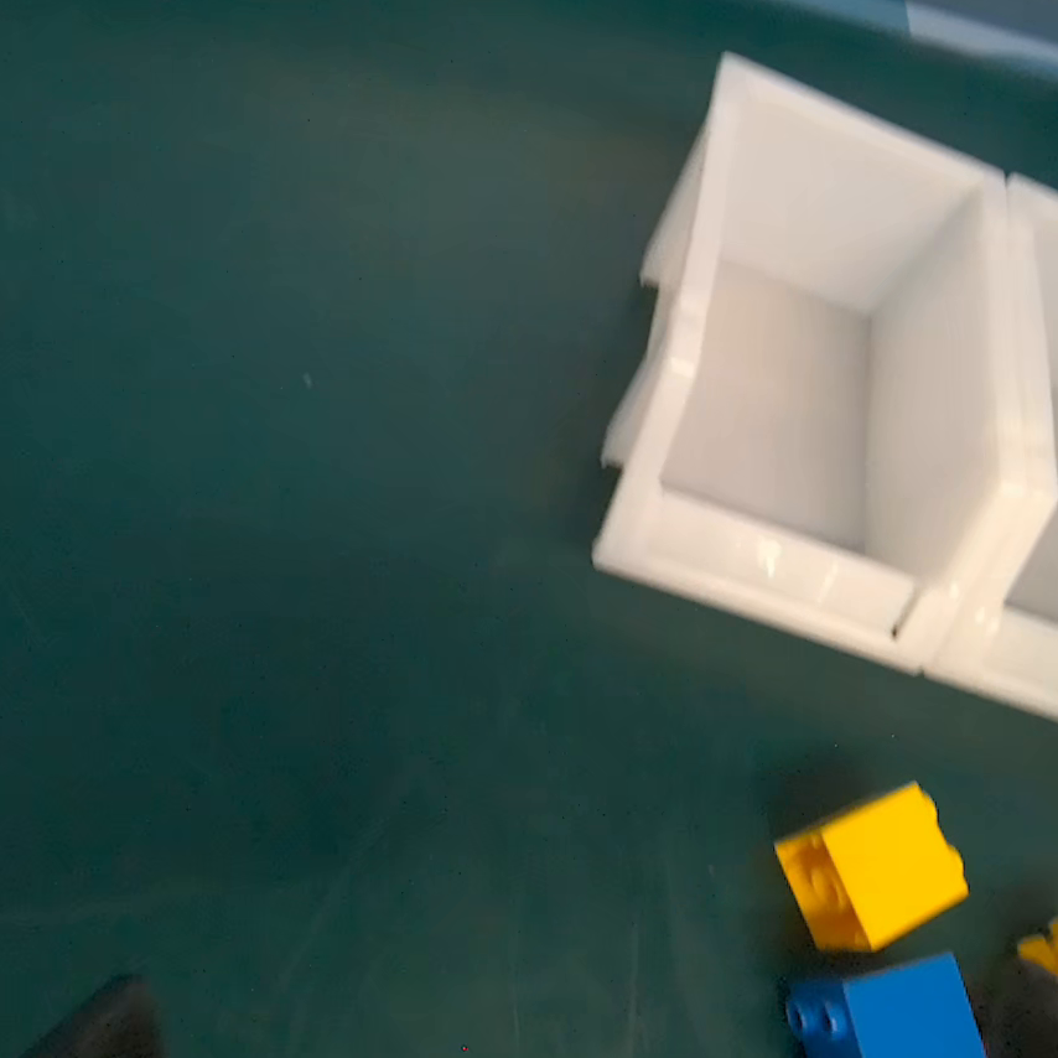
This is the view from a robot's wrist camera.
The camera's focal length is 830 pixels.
If y grows downward from the top of the photo, does the yellow lego seen at (872,864) have a smaller y than the blue brick seen at (888,1033)?
yes
If a marble started at the white container seen at (830,425) and rolled straight toward the left edge of the photo, would it cross the photo's centre line?
yes
